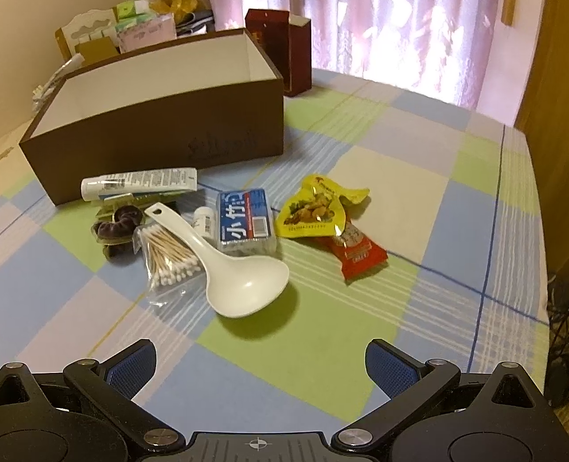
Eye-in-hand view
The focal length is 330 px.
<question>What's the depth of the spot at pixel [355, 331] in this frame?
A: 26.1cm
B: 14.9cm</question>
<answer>A</answer>
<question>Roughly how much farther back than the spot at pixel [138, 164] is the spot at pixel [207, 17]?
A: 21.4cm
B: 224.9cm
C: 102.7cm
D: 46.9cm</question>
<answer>C</answer>
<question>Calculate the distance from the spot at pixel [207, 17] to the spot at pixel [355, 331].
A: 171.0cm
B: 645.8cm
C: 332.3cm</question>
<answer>A</answer>
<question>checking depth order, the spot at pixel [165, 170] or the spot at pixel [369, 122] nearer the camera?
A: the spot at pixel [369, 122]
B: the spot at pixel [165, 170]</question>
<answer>B</answer>
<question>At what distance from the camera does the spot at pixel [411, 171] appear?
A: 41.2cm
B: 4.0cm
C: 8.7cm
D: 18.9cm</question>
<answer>A</answer>
